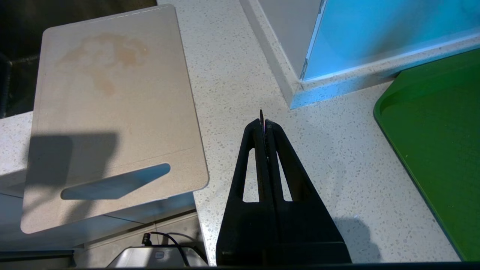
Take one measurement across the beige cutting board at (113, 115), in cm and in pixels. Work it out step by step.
Real size: about 25.7 cm
Endpoints: (31, 132), (192, 99)
Apparent size = sqrt((192 - 31)^2 + (132 - 99)^2) = 164 px
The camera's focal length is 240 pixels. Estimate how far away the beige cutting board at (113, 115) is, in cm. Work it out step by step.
Distance = focal length * real size / apparent size = 240 * 25.7 / 164 = 37.6 cm
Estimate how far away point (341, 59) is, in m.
0.321
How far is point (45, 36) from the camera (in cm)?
45.2
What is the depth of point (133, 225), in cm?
101.0
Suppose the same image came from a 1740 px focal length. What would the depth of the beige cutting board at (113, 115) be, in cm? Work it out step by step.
Distance = focal length * real size / apparent size = 1740 * 25.7 / 164 = 272.7 cm
